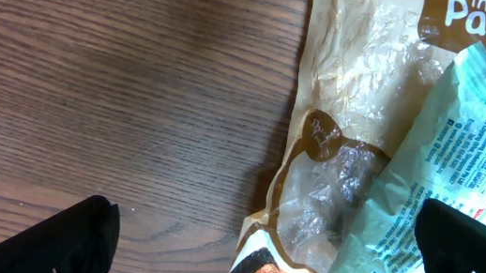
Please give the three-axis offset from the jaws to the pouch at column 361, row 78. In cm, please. Right by 4 centimetres, up by 3 centimetres and forward by 4 centimetres
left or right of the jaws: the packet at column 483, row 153 Right
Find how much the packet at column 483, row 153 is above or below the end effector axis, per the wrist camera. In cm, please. Up by 2 centimetres
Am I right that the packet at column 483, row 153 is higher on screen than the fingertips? Yes
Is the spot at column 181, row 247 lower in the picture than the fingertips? Yes
